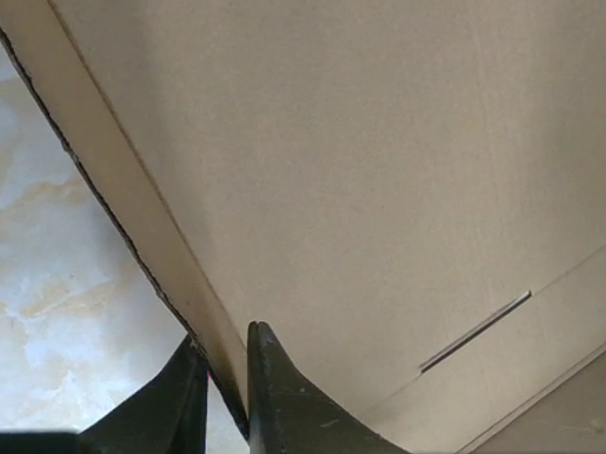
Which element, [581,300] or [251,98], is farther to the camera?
[581,300]

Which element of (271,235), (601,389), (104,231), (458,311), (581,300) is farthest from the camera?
(601,389)

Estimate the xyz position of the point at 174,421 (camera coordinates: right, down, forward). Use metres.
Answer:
(-0.019, 0.028, 0.083)

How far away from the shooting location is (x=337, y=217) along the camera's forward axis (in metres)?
0.197

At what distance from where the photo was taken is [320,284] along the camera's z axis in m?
0.205

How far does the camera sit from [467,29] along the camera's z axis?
0.193 meters

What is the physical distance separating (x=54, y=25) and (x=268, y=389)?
0.096m

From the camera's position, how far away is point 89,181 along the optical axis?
15.1cm

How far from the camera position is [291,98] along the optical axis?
0.172m

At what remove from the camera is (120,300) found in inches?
6.71

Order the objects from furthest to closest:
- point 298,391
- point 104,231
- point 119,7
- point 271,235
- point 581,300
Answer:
point 581,300 > point 271,235 > point 104,231 > point 119,7 > point 298,391

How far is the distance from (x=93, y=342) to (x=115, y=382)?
0.018m

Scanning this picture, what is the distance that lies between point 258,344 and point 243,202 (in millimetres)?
59

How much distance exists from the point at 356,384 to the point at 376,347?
0.68 inches

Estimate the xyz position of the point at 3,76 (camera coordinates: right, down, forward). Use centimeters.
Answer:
(-6.9, -3.5, 13.2)

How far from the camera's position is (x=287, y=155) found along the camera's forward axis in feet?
0.584

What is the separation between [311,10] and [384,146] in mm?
51

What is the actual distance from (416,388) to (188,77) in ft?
0.546

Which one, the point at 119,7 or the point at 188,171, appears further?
the point at 188,171

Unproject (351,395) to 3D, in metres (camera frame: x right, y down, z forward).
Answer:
(0.019, 0.067, 0.237)

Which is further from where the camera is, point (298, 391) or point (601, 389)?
point (601, 389)

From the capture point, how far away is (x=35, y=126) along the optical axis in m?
0.140

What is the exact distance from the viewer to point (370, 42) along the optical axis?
177mm
